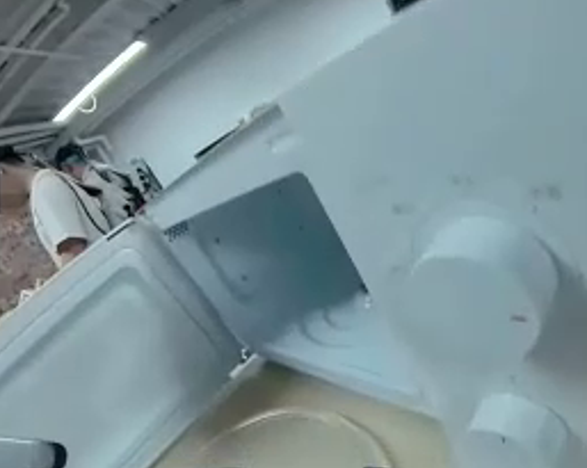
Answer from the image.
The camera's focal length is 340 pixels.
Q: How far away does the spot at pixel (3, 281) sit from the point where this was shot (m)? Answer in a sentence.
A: The camera sees the spot at pixel (3, 281) at a depth of 2.710 m.
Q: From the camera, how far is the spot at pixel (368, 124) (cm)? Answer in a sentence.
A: The spot at pixel (368, 124) has a depth from the camera of 9.4 cm.
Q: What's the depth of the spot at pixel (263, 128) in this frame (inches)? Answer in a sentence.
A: The camera sees the spot at pixel (263, 128) at a depth of 6.6 in.
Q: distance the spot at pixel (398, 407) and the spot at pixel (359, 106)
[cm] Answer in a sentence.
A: A string stretched from the spot at pixel (398, 407) to the spot at pixel (359, 106) would measure 27.2 cm.
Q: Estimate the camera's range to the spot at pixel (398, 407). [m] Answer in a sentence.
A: The depth of the spot at pixel (398, 407) is 0.273 m.
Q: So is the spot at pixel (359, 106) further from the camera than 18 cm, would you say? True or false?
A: False
